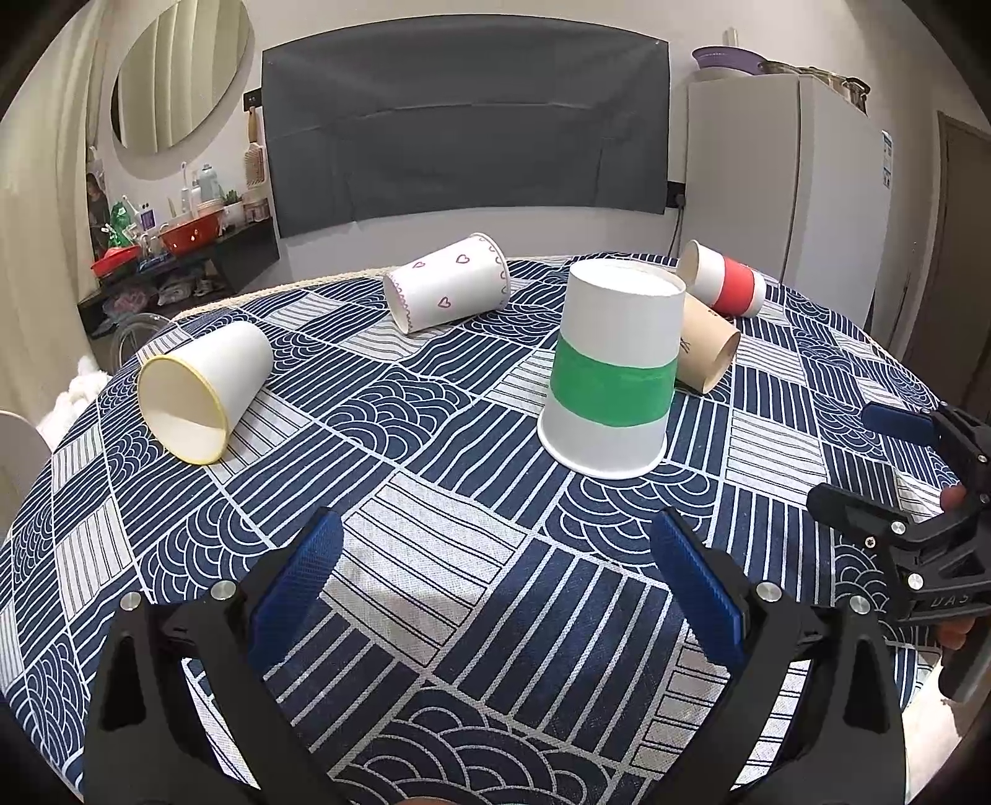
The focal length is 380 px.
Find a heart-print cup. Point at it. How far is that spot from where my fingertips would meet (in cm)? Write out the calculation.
Where the fingertips would meet: at (493, 502), depth ≈ 13.1 cm
Heart-print cup: at (459, 280), depth ≈ 28.7 cm
Ahead = object depth - fingertip depth = 28.7 - 13.1 = 15.6 cm
Right of the fingertips ≈ -2.7 cm
Down from the fingertips ≈ -13.0 cm
Straight-line distance = √(ahead² + right² + down²) = √(15.6² + (-2.7)² + (-13.0)²) = 20.5 cm
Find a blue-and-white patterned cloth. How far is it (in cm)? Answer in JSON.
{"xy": [497, 641], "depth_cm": 11.6}
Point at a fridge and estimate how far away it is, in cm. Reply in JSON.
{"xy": [786, 208], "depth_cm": 59.0}
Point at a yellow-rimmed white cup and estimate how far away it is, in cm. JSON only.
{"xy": [194, 392], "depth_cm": 17.1}
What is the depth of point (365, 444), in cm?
20.0
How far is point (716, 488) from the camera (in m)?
0.17
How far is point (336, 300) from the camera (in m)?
0.39
